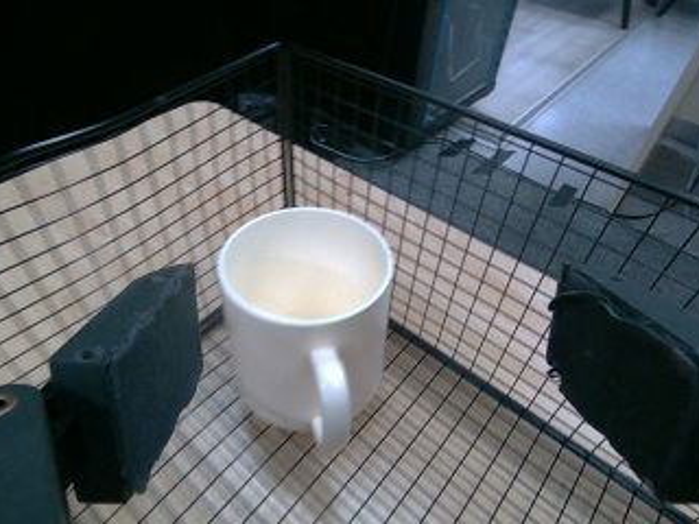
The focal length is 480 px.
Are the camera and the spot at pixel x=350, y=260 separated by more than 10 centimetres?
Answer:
Yes
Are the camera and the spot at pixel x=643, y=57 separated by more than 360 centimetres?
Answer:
No
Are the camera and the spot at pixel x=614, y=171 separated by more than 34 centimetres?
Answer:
No
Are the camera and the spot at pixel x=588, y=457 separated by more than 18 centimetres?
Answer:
Yes
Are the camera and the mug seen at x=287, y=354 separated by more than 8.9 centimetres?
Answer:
Yes
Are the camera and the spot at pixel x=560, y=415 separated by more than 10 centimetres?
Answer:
Yes
